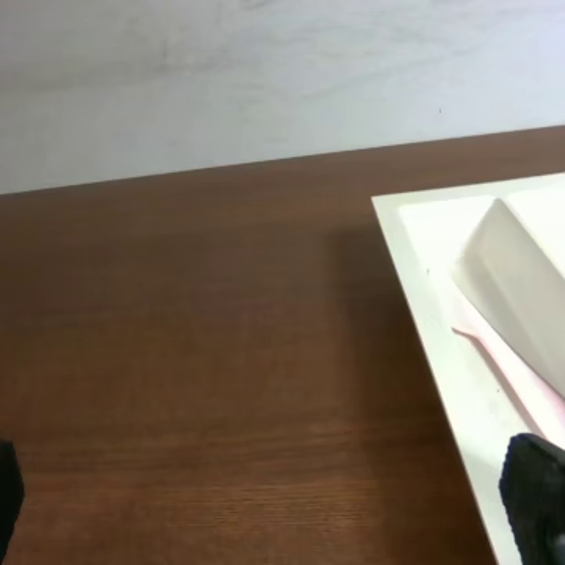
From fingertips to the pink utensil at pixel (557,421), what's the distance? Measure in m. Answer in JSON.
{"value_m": 0.239}
